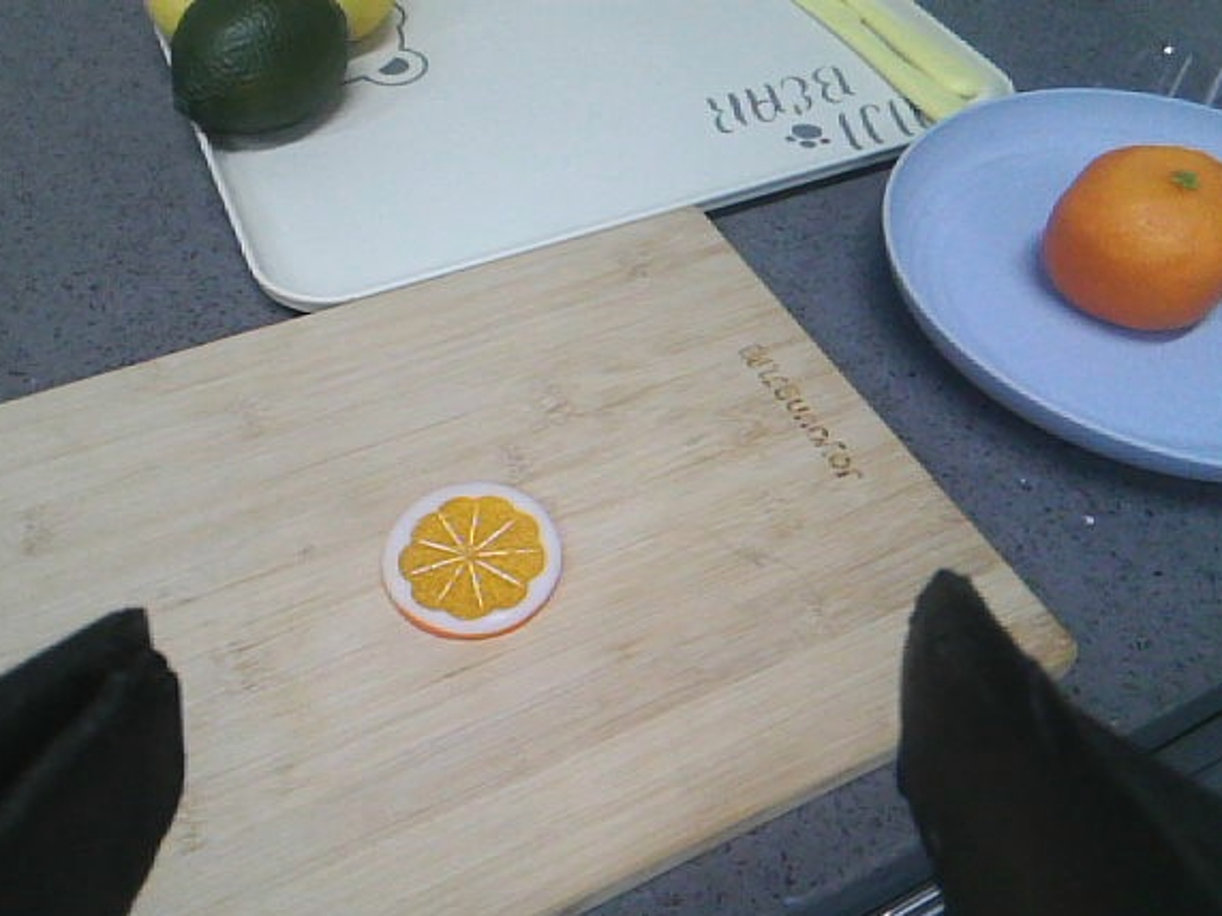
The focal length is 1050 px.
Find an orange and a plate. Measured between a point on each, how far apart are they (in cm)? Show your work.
Orange: pixel (1150, 230), depth ~ 38.8 cm
Plate: pixel (1158, 401), depth ~ 39.1 cm
Difference across the image ~ 6.3 cm
Depth difference = 39.1 - 38.8 = 0.3 cm
Distance = sqrt(difference across the image**2 + depth difference**2) = sqrt(6.3**2 + 0.3**2) = 6.3 cm
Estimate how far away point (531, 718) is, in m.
0.304
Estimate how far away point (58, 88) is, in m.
0.525
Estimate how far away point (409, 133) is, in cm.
50.4
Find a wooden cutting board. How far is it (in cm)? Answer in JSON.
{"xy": [407, 801], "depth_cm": 28.8}
